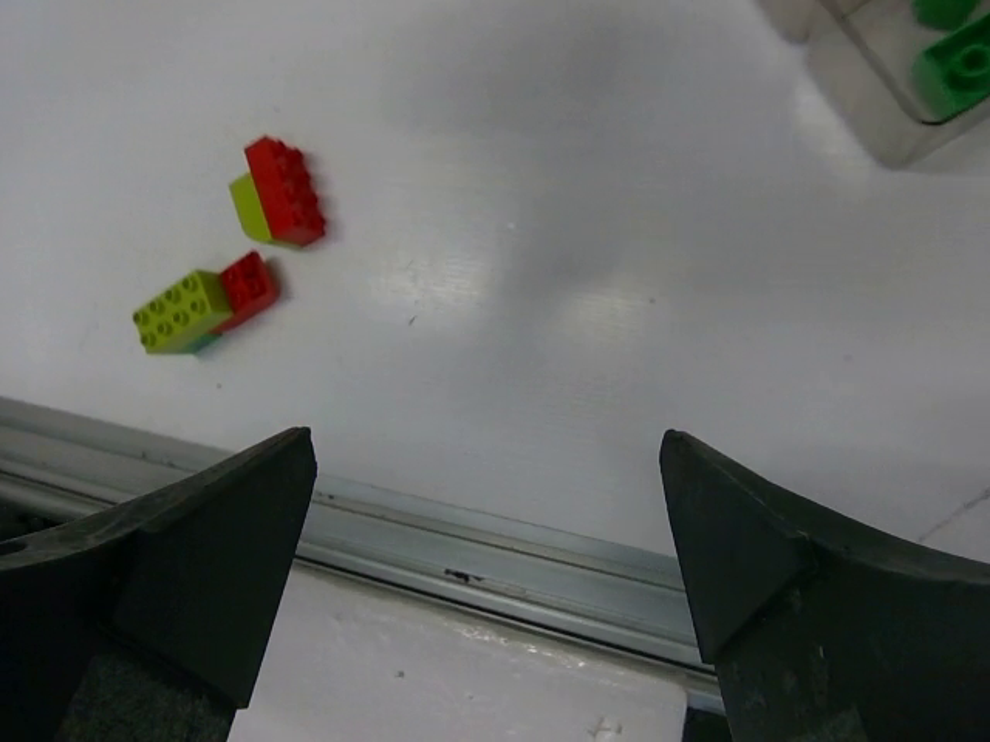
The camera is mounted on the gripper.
Query: Range to the yellow-green lego located at column 191, row 308? [meters]
Result: 0.384
Query: Teleop here, how wide is the red studded plastic brick located at column 290, row 204 so I can set the jaws? [meters]
Result: 0.034
Query: Which object has the greater depth, the yellow-green plastic brick located at column 245, row 197 or the green lego located at column 950, row 73?
Result: yellow-green plastic brick
Query: How wide is the yellow-green lego located at column 191, row 308, so I know how far to open the claw? [meters]
Result: 0.038
